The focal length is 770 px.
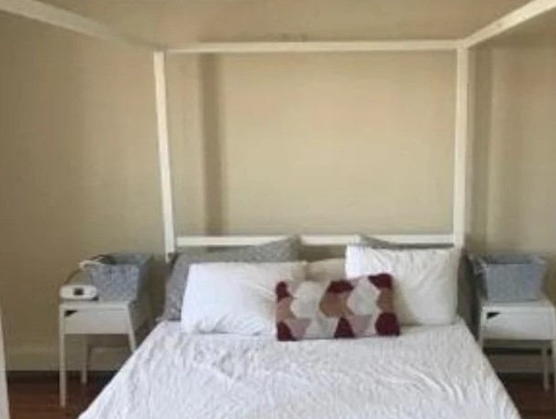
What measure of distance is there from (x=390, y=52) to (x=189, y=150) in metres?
1.13

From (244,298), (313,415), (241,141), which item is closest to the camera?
(313,415)

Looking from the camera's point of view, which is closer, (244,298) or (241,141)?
(244,298)

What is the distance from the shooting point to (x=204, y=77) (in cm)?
398

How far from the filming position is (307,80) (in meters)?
3.93

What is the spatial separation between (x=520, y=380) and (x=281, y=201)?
1.55 m

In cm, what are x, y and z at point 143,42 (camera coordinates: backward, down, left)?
(-345, -72, 57)

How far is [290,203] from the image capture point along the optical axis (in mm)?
4009

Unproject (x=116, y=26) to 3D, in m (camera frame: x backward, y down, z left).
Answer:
(-3.99, -0.90, 0.80)

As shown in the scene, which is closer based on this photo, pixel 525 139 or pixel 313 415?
pixel 313 415

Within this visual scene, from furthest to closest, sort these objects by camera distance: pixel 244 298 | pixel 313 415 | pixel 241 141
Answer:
pixel 241 141
pixel 244 298
pixel 313 415

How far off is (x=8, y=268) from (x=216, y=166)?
4.05 ft

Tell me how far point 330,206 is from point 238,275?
2.43 feet

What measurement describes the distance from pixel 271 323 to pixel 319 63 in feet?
4.49

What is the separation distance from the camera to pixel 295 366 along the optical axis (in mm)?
2901

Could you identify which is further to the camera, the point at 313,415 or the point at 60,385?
the point at 60,385

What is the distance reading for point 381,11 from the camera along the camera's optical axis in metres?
3.83

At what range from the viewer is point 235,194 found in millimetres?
4039

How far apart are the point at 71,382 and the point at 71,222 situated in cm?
84

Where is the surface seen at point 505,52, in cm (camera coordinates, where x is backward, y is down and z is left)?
(-382, -78, -113)

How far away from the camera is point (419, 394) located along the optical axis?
2.59 m

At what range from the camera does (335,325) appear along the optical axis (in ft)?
10.6

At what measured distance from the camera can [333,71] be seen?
12.8 feet
